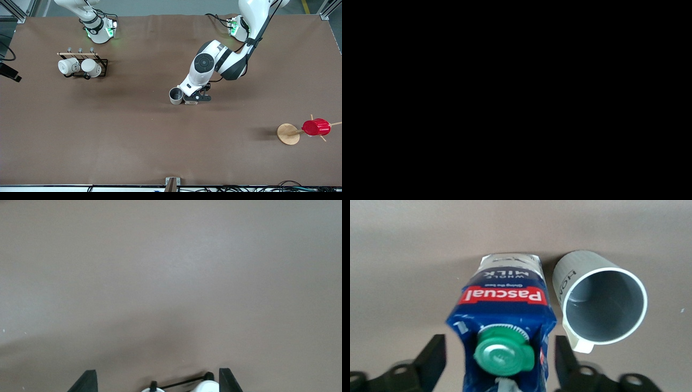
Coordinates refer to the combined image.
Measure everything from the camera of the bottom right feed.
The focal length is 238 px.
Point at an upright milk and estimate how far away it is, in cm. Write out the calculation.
Position in the image: (503, 322)
Edge pixels: (453, 330), (551, 330)
Size in the image = 551 − 453 = 98 px
Physical size ≈ 5.6 cm
Depth = focal length × physical size ÷ size in the image = 238 × 5.6 ÷ 98 = 13.6 cm
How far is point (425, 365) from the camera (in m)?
0.120
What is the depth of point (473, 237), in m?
0.309
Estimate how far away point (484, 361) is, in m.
0.135
